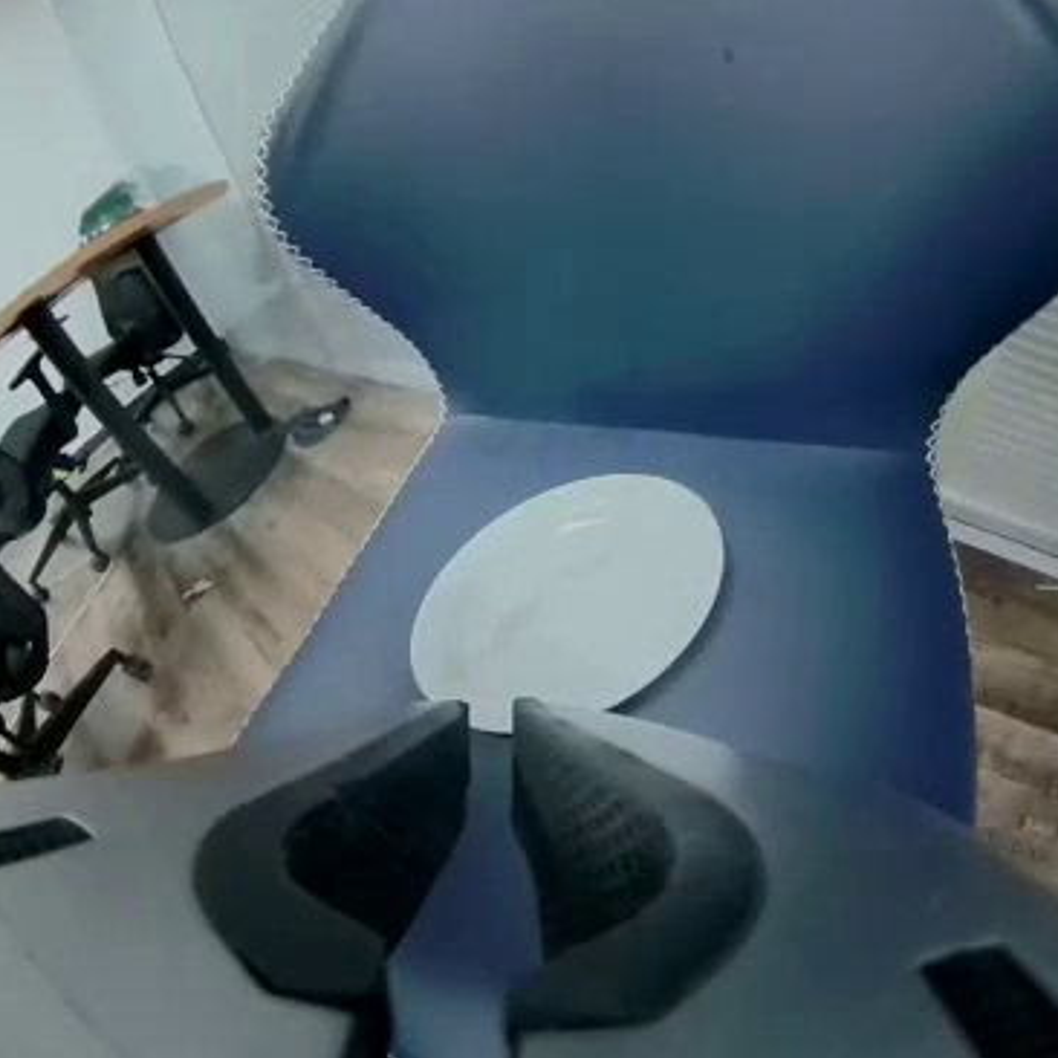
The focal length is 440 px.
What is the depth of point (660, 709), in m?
0.191
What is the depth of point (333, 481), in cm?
116.8
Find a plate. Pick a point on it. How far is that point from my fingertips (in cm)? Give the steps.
Where the fingertips would meet: pixel (466, 694), depth: about 10.7 cm
Plate: pixel (568, 588), depth: about 24.1 cm
Forward = object depth - fingertip depth = 24.1 - 10.7 = 13.4 cm
Right of the fingertips: about 4.9 cm
Down from the fingertips: about 0.3 cm
Total distance = sqrt(forward^2 + right^2 + down^2) = sqrt(13.4^2 + 4.9^2 + 0.3^2) = 14.3 cm
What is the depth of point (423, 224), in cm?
25.0
